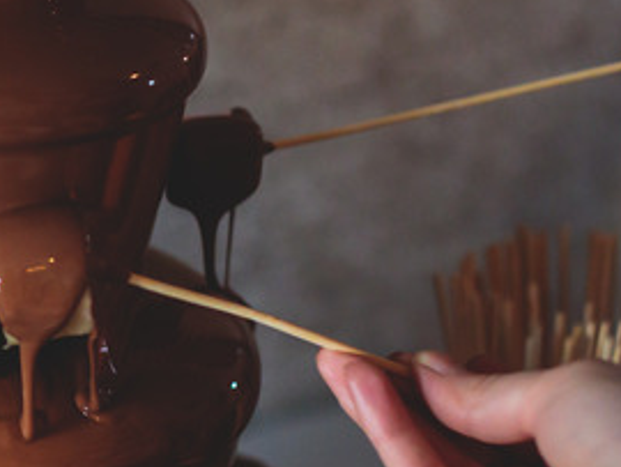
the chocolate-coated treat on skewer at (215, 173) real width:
2.5 cm
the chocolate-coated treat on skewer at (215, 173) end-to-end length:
5.0 cm
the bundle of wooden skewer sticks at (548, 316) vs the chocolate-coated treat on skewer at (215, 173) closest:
The chocolate-coated treat on skewer
